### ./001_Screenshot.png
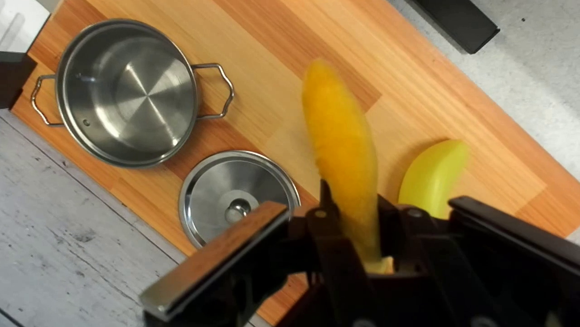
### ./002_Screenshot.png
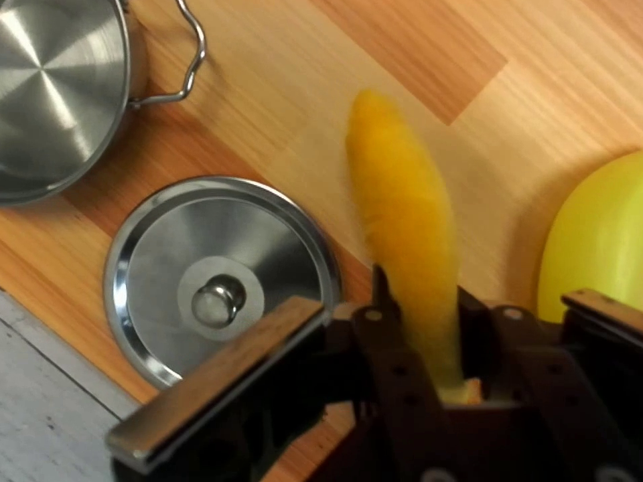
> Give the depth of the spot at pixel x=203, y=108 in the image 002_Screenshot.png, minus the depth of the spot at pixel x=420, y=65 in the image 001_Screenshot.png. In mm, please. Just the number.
-42
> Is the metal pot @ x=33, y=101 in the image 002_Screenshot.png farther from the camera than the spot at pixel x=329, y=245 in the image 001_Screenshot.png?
Yes.
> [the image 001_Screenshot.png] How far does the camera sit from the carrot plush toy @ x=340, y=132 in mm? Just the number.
155
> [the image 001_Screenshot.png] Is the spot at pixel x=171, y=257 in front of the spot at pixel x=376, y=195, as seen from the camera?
No.
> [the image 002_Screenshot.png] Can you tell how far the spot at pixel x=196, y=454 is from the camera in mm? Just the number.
86
